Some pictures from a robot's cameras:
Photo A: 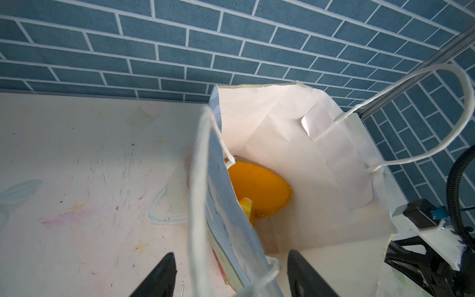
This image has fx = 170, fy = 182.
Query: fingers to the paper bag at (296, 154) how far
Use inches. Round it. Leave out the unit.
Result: 7
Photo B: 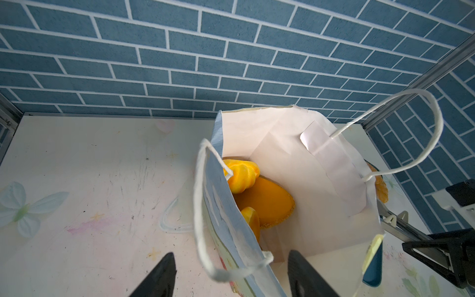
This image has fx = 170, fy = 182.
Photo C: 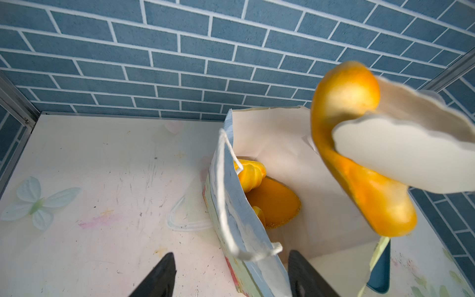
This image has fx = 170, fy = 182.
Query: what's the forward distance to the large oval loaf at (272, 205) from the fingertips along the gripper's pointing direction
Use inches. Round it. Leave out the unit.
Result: 7
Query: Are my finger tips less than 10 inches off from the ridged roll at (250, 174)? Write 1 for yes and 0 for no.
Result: 1
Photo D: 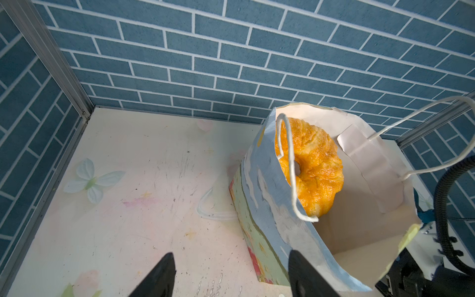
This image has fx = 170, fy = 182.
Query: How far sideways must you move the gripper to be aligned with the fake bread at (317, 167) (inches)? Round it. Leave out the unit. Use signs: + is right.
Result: +5
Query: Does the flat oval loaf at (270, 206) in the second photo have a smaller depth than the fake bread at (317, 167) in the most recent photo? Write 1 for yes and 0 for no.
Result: 0
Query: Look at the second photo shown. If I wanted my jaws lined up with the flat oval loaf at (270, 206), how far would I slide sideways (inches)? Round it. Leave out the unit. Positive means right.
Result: +3
